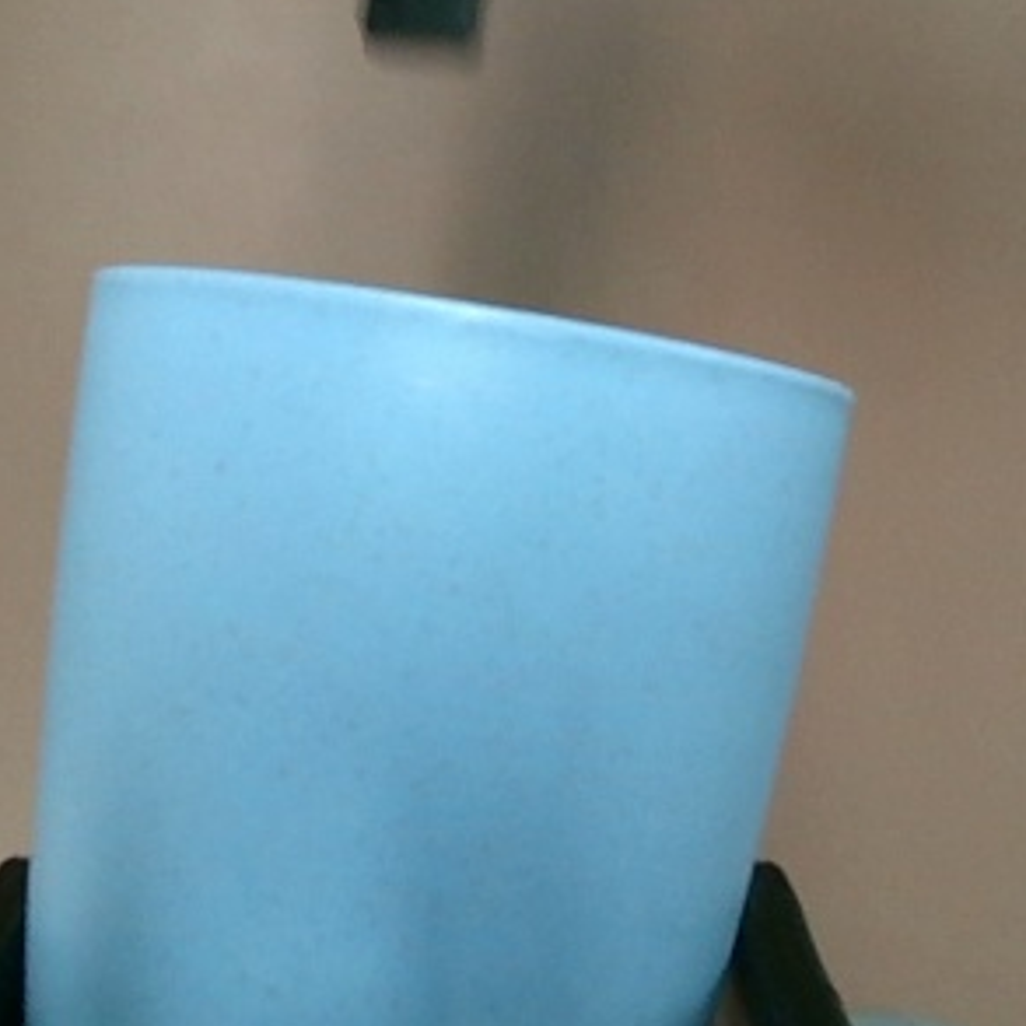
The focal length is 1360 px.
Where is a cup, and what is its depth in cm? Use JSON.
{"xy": [432, 611], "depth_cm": 10.1}
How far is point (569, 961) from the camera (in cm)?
10.9
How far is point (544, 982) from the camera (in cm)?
10.9
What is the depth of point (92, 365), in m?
0.115
